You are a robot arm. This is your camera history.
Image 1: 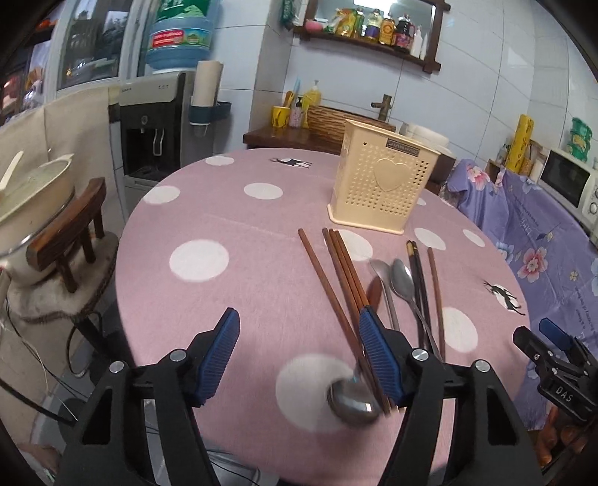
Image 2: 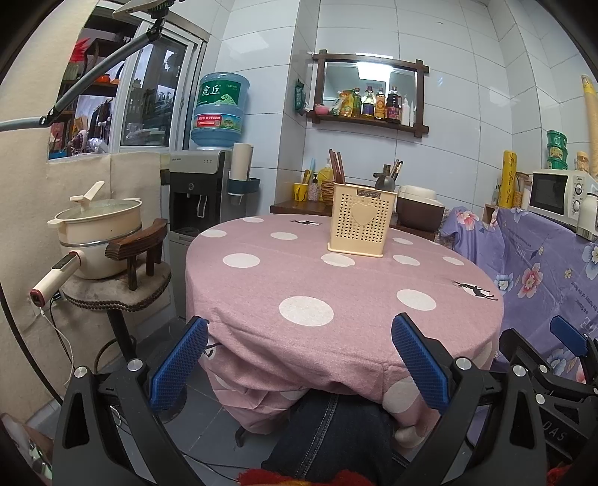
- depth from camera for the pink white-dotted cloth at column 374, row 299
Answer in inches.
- 13.1 inches
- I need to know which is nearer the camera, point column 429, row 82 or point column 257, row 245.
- Point column 257, row 245
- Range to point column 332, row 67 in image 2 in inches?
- 46.8 inches
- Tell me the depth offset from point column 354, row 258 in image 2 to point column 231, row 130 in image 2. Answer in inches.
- 18.0 inches
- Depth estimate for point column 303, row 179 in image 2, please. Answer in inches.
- 56.0 inches
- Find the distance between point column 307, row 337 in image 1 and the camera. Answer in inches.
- 7.6 inches
